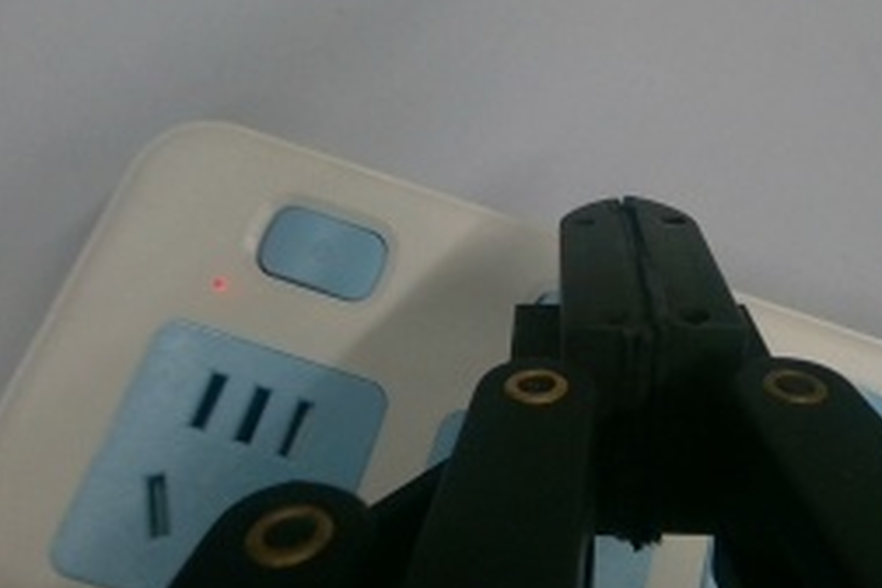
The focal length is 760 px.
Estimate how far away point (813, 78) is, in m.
0.176
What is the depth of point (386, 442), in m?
0.108
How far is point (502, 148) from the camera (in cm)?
15.7
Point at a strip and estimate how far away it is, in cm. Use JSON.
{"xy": [162, 320], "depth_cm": 10.8}
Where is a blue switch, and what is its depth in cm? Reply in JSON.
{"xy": [323, 253], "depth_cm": 11.6}
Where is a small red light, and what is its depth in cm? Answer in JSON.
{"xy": [218, 285], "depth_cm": 11.1}
